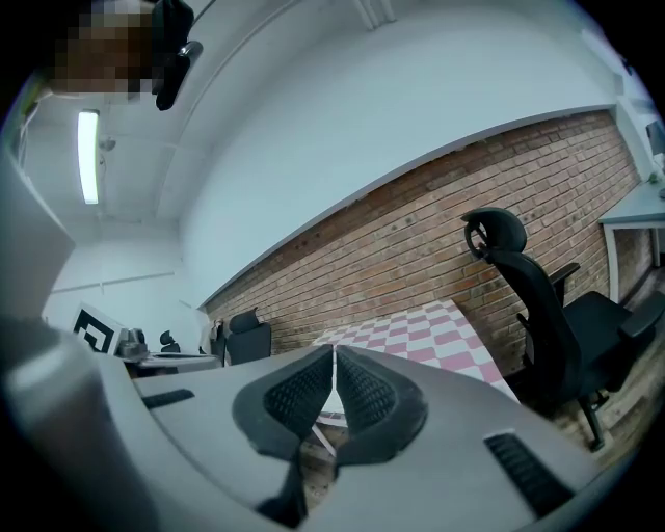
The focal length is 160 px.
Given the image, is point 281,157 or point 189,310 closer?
point 281,157

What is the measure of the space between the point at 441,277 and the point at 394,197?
0.48 m

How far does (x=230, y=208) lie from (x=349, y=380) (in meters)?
1.64

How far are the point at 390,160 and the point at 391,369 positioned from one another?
0.84m

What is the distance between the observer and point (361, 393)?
7.2 cm

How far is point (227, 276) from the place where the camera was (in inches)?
54.44

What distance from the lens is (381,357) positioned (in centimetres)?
8.3

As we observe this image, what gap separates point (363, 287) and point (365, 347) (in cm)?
37.4

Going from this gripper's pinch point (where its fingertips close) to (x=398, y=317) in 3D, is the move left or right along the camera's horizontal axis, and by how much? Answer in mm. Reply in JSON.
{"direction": "right", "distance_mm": 344}

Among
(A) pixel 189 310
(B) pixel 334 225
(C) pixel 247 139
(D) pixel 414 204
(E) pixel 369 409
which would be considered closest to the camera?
(E) pixel 369 409

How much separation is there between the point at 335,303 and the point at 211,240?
61.17 inches

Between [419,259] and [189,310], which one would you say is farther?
[189,310]

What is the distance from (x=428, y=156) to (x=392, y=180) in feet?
0.74

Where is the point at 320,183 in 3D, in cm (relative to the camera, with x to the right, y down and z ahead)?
(-7.4, -46.6, 82.3)

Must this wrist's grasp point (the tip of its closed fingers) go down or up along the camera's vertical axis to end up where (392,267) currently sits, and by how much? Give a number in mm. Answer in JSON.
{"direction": "up", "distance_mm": 46}

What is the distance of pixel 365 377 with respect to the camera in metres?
0.07

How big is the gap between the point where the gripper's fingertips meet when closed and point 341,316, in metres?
0.93

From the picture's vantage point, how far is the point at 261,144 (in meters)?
1.02

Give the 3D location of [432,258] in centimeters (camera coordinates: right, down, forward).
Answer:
(50.2, -4.1, 72.2)

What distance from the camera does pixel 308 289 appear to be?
1091mm

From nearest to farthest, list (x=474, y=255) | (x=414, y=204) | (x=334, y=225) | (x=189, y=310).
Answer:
(x=474, y=255) < (x=414, y=204) < (x=334, y=225) < (x=189, y=310)

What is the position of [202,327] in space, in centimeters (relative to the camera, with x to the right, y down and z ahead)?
(-214.5, 100.5, 202.9)

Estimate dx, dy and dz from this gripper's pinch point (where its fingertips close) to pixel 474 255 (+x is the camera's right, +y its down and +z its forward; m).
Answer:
(0.526, -0.094, 0.361)

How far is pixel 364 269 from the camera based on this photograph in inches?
35.17

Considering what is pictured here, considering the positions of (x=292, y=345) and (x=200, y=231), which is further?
(x=200, y=231)

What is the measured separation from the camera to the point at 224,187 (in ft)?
4.25

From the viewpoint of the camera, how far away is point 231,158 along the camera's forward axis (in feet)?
4.03
